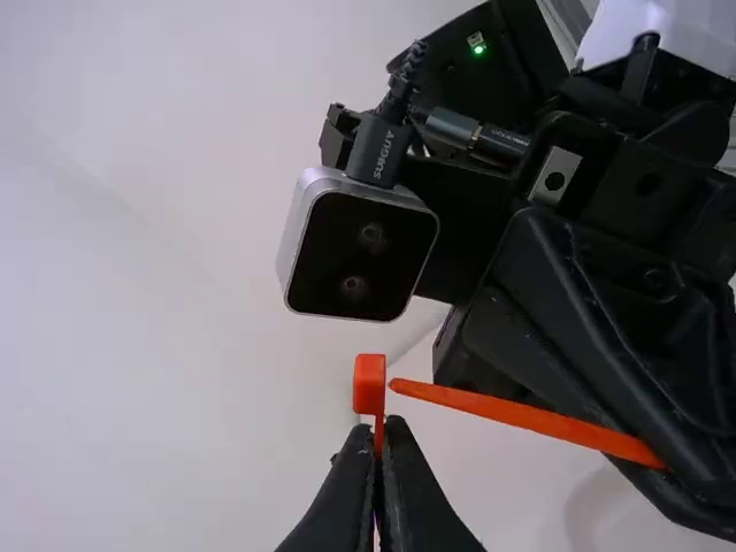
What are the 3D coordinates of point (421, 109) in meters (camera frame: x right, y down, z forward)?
(0.020, -0.077, 0.203)

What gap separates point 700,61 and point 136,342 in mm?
648

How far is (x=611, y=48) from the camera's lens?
0.764ft

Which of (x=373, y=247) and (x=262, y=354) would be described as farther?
(x=262, y=354)

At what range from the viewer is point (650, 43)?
0.214 meters

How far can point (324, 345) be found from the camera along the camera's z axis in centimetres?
97.3

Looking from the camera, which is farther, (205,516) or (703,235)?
(205,516)

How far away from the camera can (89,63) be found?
0.748m

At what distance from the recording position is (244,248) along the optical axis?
880 millimetres

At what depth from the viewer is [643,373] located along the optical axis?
91 mm

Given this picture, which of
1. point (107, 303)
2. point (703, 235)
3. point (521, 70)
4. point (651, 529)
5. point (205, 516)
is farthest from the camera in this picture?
point (107, 303)

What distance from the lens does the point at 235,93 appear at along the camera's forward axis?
778mm

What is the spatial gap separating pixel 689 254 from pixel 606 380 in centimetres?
6.4

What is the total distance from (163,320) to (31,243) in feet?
0.643

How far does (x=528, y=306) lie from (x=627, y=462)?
0.046 metres

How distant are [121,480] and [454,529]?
50.1cm

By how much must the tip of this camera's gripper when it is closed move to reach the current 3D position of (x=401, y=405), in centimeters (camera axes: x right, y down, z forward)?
(4.6, 20.6, 77.0)

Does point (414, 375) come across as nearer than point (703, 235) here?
No

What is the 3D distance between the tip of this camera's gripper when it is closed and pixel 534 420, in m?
0.032

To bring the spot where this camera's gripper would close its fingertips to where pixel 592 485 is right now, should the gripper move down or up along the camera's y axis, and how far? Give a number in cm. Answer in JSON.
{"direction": "down", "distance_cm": 17.7}

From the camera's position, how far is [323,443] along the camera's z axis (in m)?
0.773

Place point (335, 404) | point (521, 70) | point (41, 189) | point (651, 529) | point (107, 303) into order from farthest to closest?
1. point (335, 404)
2. point (41, 189)
3. point (107, 303)
4. point (651, 529)
5. point (521, 70)

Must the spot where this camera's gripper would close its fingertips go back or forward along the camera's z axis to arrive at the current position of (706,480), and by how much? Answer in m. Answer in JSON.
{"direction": "back", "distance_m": 0.020}

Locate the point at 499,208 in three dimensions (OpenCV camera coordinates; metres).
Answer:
(0.042, -0.024, 0.153)

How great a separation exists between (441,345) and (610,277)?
65 mm

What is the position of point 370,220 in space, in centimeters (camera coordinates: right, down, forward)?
(-0.2, -1.8, 13.4)

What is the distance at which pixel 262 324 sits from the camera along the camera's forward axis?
0.917 m
